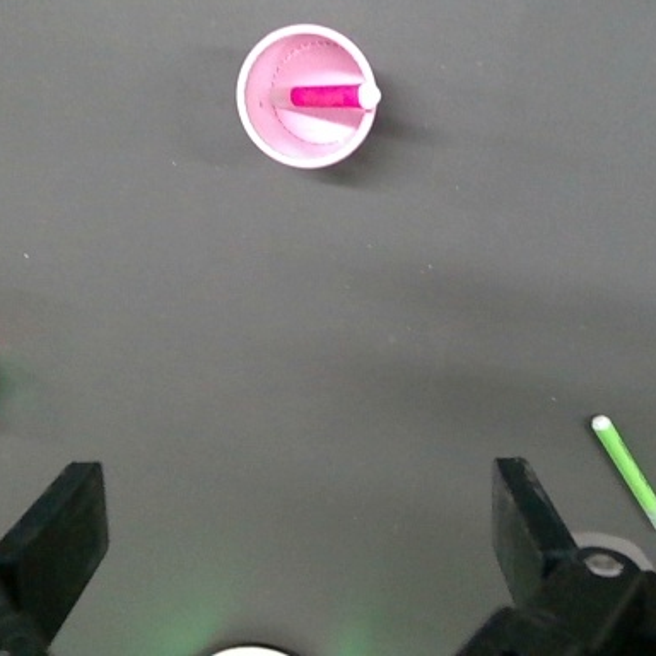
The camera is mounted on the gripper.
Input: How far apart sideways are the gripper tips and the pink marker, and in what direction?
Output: Right by 0.4 cm.
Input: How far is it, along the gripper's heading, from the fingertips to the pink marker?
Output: 28.4 cm.
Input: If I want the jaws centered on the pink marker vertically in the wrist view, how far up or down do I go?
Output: Up by 14.0 cm.
